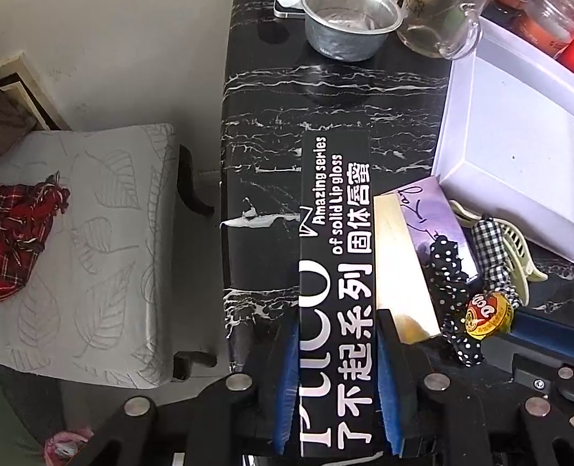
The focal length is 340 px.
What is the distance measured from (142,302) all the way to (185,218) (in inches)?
21.52

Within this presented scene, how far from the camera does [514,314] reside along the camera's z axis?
140 millimetres

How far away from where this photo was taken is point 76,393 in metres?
0.837

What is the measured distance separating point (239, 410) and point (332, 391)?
0.037 m

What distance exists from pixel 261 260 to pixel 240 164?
0.080m

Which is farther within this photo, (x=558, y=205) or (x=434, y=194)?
(x=558, y=205)

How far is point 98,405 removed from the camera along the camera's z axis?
0.841 meters

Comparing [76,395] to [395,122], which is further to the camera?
[76,395]

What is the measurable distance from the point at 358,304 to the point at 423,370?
31mm

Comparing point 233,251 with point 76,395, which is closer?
point 233,251

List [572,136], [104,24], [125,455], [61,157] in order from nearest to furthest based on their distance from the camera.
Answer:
[125,455], [572,136], [104,24], [61,157]

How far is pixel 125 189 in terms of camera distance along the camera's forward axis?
559 mm

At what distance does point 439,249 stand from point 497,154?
147mm

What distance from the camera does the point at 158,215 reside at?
561 mm

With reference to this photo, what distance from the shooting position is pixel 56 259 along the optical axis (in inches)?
20.08

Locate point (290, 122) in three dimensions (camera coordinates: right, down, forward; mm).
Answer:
(1, -94, 278)

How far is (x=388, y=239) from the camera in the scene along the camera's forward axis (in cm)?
20.8

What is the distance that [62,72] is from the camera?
51.5 cm

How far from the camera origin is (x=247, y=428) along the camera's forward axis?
0.070 meters

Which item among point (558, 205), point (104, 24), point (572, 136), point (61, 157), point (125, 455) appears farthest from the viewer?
point (61, 157)

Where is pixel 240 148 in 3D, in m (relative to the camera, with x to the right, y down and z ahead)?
(-0.039, -0.069, 0.268)

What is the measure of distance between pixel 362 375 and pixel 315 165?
73 millimetres

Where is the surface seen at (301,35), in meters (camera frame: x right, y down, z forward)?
(0.010, -0.208, 0.314)
